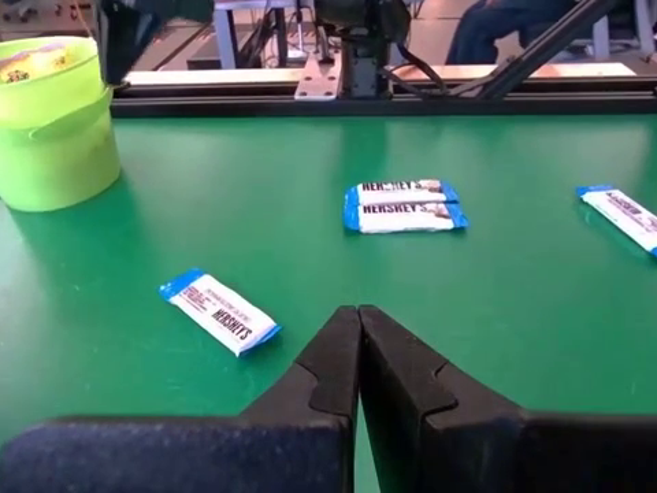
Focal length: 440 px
Nearer to camera: the surface at (468, 256), or the surface at (611, 340)? Use a full sentence.

Between the surface at (611, 340) and the surface at (468, 256), the nearer to the camera turns out to be the surface at (611, 340).

Give me the depth of the surface at (6, 364). Use a full sentence.

From the lens, the surface at (6, 364) is about 26.4 cm away.

distance the surface at (468, 256) and the surface at (467, 225)
Use a full sentence.

The surface at (468, 256) and the surface at (467, 225) are 3.5 cm apart.

